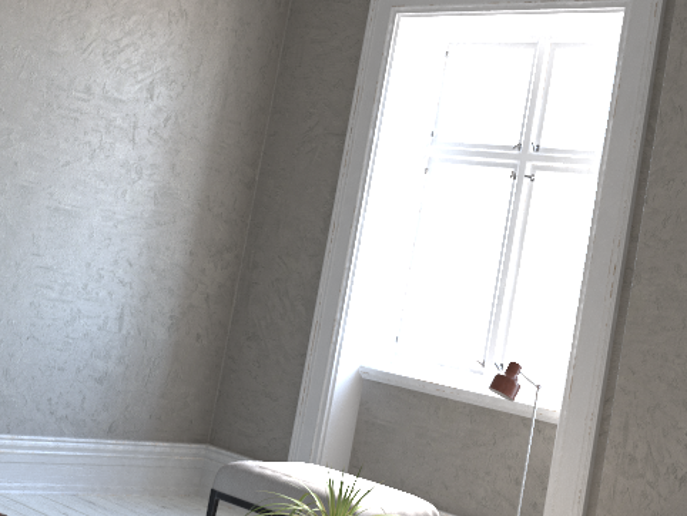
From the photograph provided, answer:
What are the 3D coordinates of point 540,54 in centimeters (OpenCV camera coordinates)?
(103, -106, 654)

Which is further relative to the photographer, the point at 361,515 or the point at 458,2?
the point at 458,2

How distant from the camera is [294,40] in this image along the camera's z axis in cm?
723

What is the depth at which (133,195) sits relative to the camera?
6615 millimetres

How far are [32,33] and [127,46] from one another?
582 mm

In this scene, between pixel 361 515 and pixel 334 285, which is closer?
pixel 361 515

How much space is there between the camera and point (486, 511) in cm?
620

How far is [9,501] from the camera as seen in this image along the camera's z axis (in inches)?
240

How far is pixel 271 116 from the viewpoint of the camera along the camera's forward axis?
7.27 m

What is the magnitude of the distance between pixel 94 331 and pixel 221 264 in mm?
912

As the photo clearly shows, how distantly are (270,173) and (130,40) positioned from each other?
1.19m

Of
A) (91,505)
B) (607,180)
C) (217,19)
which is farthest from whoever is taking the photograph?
(217,19)

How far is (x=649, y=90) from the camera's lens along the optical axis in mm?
5651

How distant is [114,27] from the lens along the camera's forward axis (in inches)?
252

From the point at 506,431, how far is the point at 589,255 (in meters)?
1.01

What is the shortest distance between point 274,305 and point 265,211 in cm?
55

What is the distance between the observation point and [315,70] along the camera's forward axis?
7.08 meters

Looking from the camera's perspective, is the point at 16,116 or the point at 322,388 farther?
the point at 322,388

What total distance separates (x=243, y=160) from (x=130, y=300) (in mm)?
1068

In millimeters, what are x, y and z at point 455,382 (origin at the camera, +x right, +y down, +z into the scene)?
(577, 640, 6612)

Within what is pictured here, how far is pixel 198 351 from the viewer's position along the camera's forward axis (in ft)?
23.3

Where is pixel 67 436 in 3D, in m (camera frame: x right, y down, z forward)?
(-1.41, 0.91, 6.48)

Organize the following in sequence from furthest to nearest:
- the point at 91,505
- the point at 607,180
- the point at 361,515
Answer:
the point at 91,505 > the point at 607,180 > the point at 361,515
